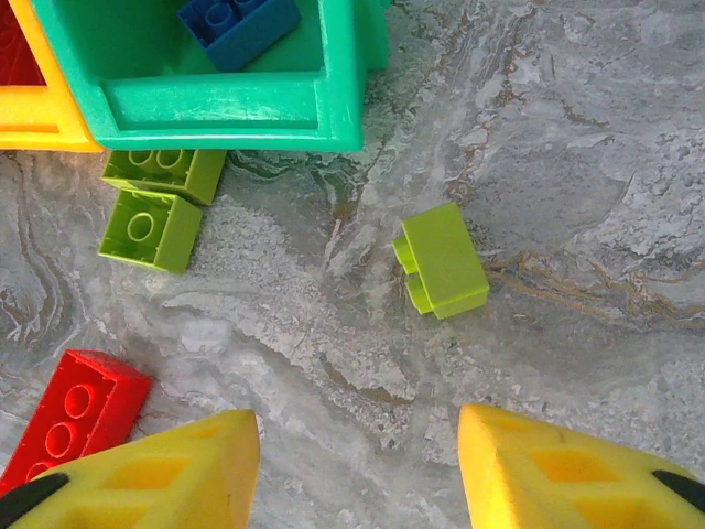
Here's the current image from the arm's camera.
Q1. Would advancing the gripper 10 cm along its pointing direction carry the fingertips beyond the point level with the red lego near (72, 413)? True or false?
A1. True

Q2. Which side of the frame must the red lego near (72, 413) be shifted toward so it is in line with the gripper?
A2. Right

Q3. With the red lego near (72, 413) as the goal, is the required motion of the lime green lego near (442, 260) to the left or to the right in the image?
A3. Left

